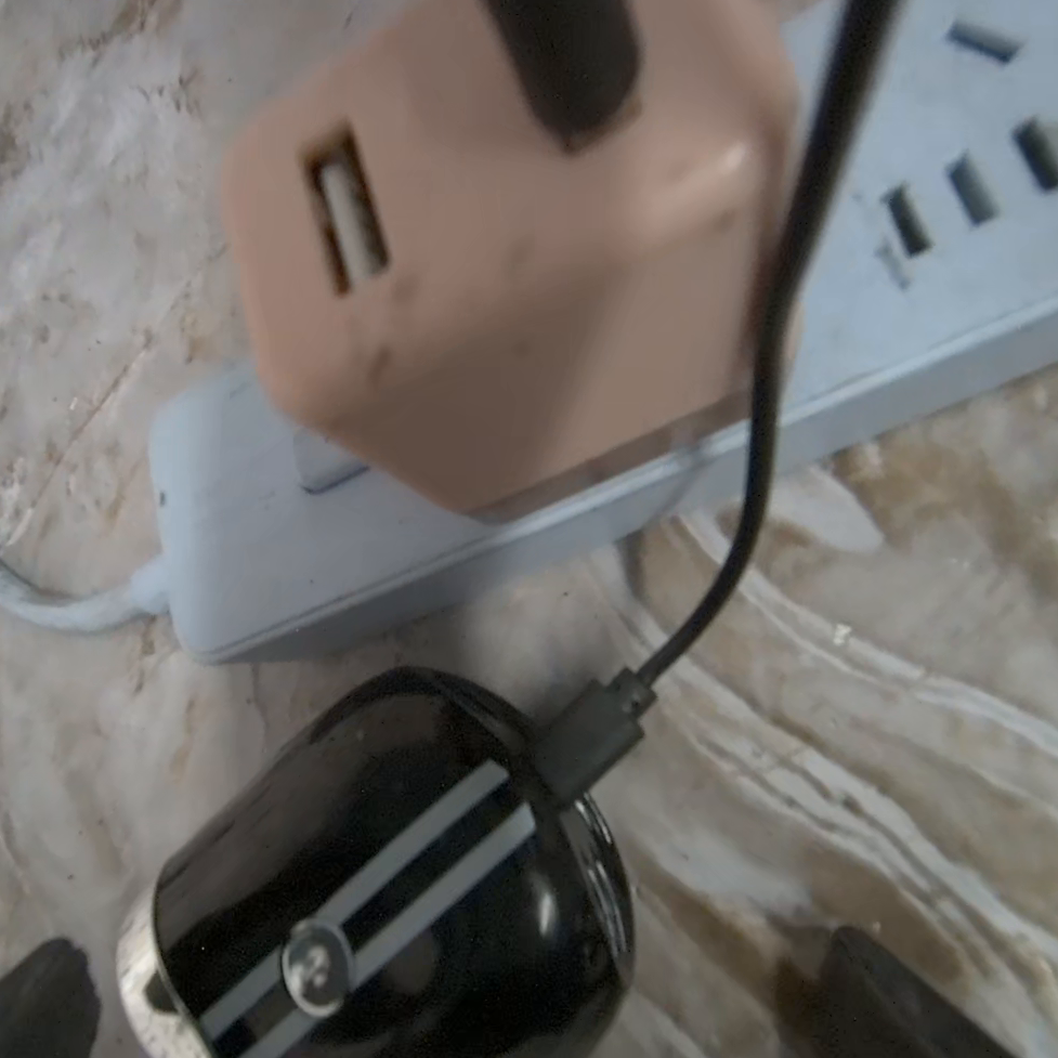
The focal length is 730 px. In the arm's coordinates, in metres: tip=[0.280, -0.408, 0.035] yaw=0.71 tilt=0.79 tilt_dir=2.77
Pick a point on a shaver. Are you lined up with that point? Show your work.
Shaver: at (383, 929)
Going straight down, the gripper lands at: (453, 970)
Gap right in the image ≈ -0.003 m
Gap up in the image ≈ 0.008 m
Image right, in the arm's axes = (cos(yaw), sin(yaw)) = (cos(0.71), sin(0.71)) = (0.758, 0.652)
Image up, in the arm's axes = (-sin(yaw), cos(yaw)) = (-0.652, 0.758)
Move = gap right × image right + gap up × image up = -0.003 × (0.758, 0.652) + 0.008 × (-0.652, 0.758) = (-0.007, 0.004) m
Target = tip + move = (0.280, -0.408) + (-0.007, 0.004) = (0.273, -0.404) m
Distance to move = √((-0.007)² + 0.004²) = 0.008 m
Lined up (within 0.02 m)? 0.008 < 0.02, so yes
